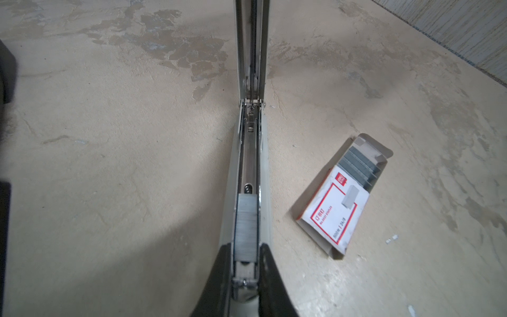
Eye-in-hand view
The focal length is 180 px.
**Question:** What would you say the width of the box at (328,219) is? Measure in millimeters. Just the number.
**Answer:** 41

